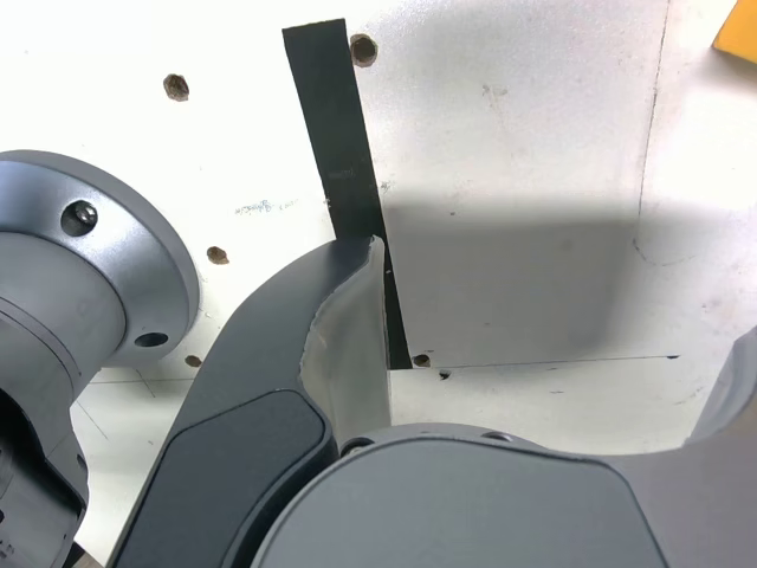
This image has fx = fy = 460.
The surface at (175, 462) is 4.7 inches above the table.
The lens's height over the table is 6.1 inches.
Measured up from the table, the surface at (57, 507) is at 3.4 inches.
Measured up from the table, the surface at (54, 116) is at 0.0 inches.
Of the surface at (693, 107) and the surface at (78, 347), the surface at (693, 107) is lower.
